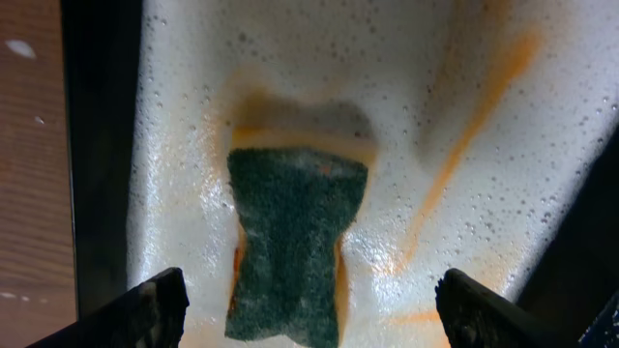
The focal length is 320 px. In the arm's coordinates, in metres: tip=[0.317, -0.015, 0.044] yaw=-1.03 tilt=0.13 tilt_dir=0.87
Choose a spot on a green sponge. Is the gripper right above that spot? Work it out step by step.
Green sponge: pixel (297, 184)
Where the gripper would land: (312, 243)
Offset right in the image: about -0.006 m
Offset up in the image: about 0.023 m
Image right, in the arm's axes = (cos(yaw), sin(yaw)) = (cos(-1.03), sin(-1.03)) = (0.515, -0.857)
Image up, in the arm's axes = (-sin(yaw), cos(yaw)) = (0.857, 0.515)
Move = offset right * image right + offset up * image up = -0.006 * (0.515, -0.857) + 0.023 * (0.857, 0.515) = (0.017, 0.017) m
New position = tip + move = (0.317, -0.015) + (0.017, 0.017) = (0.334, 0.002) m
Distance to move = sqrt(0.017^2 + 0.017^2) = 0.024 m
Lined up (within 0.02 m)? 0.024 >= 0.02, so no
